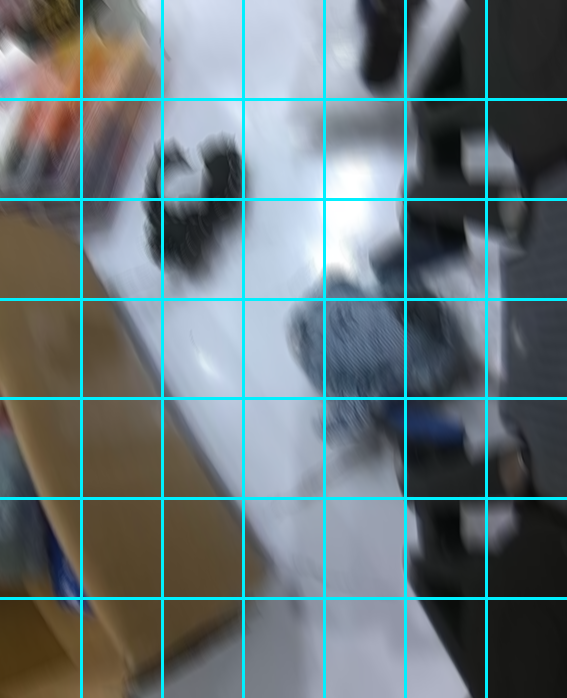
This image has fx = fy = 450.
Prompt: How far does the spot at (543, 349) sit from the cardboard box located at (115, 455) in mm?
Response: approx. 127 mm

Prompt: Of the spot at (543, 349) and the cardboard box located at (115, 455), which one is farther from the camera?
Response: the cardboard box located at (115, 455)

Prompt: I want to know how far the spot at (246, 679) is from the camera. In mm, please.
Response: approx. 170 mm

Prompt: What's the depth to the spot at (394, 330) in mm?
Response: approx. 145 mm

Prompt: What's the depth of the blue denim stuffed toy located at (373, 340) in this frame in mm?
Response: approx. 148 mm

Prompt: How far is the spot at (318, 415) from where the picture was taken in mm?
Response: approx. 184 mm

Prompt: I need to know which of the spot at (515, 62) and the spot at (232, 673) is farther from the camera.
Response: the spot at (232, 673)

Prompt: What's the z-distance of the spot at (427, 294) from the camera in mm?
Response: approx. 146 mm

